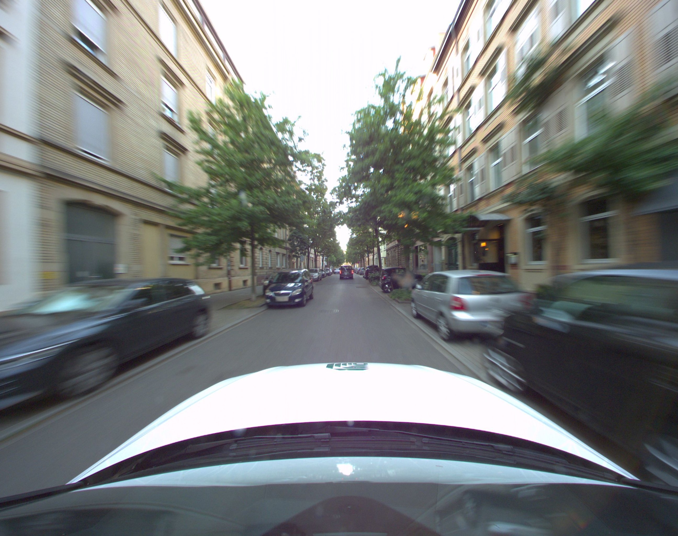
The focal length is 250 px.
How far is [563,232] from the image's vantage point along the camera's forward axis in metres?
7.77

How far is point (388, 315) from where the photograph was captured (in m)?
8.18

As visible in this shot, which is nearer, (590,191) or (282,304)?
(590,191)

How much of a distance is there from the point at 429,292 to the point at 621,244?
4577mm

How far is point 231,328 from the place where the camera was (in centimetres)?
717

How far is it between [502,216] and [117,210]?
1485 centimetres

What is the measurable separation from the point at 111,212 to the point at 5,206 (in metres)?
2.93

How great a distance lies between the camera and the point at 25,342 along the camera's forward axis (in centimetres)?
288

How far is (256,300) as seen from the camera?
12473 millimetres

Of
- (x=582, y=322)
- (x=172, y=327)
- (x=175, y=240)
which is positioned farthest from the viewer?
(x=175, y=240)

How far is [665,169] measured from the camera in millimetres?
4876

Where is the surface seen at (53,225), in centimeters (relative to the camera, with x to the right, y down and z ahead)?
(-826, -115, 722)

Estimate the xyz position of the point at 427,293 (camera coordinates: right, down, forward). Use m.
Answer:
(2.12, 0.67, 6.47)

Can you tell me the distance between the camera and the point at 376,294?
15273 millimetres

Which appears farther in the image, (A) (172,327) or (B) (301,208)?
(B) (301,208)

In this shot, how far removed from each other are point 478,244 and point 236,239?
11.4 meters

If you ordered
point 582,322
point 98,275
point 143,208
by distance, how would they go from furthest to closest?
point 143,208 → point 98,275 → point 582,322

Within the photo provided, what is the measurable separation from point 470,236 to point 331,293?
8.69 metres

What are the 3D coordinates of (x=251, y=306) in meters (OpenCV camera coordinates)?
(-3.89, 1.68, 10.69)

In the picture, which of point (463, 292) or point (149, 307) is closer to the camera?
point (149, 307)

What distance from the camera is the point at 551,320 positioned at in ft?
8.15

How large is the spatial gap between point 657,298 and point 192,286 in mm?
7223

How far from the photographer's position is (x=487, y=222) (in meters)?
12.0
